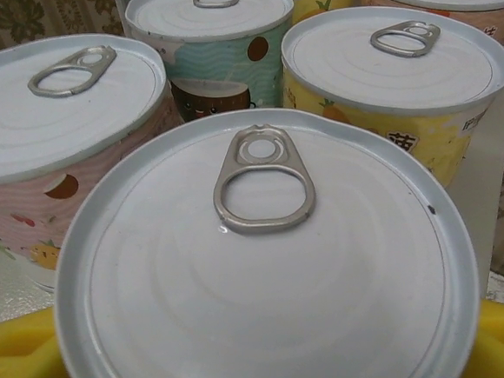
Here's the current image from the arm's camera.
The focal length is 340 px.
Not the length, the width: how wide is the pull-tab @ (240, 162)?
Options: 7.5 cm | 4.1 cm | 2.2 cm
2.2 cm
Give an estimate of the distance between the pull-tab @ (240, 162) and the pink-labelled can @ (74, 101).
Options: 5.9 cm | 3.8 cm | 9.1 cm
5.9 cm
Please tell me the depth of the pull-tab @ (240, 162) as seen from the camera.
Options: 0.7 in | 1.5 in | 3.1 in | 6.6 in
3.1 in
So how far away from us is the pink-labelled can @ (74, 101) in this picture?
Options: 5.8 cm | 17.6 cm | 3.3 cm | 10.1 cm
10.1 cm
